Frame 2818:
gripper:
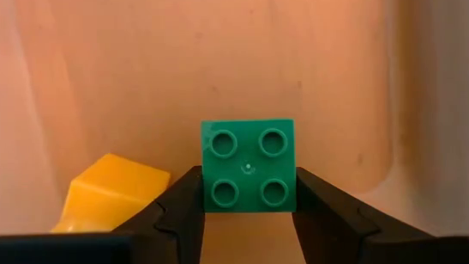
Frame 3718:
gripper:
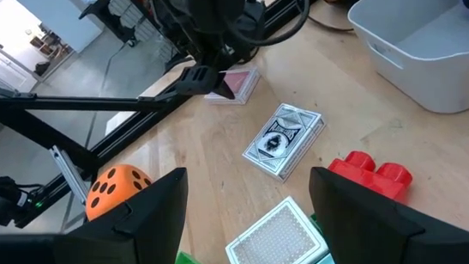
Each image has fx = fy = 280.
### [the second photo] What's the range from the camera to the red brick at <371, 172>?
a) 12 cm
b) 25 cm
b)

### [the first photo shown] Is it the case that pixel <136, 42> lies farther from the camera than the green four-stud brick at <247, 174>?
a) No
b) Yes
b)

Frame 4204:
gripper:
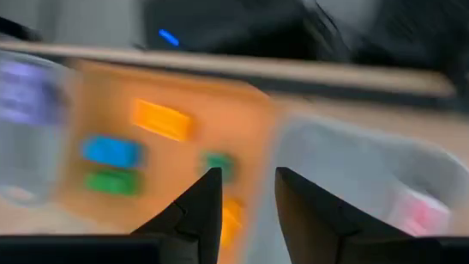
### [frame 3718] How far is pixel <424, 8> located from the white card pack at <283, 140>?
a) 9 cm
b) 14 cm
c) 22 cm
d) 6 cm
c)

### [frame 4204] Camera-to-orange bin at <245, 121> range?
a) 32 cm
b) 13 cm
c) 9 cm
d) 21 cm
a)

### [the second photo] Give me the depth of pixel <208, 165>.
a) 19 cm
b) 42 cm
b)

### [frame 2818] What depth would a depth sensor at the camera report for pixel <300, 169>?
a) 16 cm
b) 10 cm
b)

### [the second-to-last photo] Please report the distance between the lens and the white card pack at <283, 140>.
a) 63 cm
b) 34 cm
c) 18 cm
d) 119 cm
b)

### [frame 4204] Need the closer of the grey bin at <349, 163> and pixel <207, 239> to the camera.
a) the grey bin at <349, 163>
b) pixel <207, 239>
b)

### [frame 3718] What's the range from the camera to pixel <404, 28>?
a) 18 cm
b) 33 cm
b)

